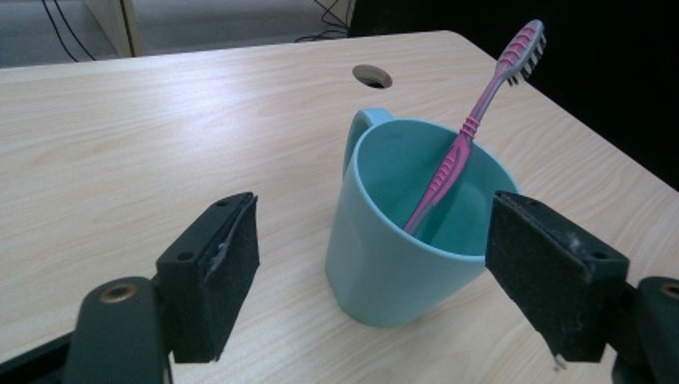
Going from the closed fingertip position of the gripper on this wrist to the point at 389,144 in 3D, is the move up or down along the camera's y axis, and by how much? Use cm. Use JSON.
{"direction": "up", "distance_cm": 3.4}

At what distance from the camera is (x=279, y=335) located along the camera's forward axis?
0.645 feet

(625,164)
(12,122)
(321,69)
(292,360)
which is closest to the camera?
(292,360)

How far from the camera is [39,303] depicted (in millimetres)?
178

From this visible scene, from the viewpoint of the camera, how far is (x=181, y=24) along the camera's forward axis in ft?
5.326

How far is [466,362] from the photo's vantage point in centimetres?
21.4

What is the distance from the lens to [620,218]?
352 mm

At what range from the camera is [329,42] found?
43.9 cm

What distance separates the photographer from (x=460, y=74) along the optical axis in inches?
18.70

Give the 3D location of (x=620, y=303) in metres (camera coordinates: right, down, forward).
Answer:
(0.053, 0.021, 0.065)

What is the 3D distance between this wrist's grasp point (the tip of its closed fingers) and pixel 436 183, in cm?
8.9

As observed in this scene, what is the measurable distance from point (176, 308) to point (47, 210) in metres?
0.207

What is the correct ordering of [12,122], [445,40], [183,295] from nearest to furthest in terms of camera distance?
1. [183,295]
2. [12,122]
3. [445,40]

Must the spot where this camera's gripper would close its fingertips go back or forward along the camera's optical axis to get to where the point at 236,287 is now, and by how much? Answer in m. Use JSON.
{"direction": "back", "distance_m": 0.033}

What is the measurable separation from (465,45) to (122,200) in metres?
0.525

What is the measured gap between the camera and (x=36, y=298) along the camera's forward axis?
17.9 centimetres

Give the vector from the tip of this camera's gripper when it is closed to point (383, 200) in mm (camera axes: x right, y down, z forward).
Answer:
(19, -2, 116)

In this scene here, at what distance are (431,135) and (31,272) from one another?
0.231 metres

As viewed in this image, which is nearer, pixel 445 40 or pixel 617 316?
pixel 617 316

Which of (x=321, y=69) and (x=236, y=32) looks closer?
(x=321, y=69)

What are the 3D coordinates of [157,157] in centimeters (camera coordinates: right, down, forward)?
(-13.5, -2.6, 25.7)

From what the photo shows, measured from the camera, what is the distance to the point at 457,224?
8.24 inches

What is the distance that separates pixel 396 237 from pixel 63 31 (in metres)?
1.753

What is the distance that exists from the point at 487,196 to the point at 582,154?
31.2 centimetres

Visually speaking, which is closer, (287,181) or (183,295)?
(183,295)

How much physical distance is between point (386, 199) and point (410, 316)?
0.074 meters

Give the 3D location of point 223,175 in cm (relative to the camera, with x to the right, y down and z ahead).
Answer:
(-8.8, -1.3, 26.2)
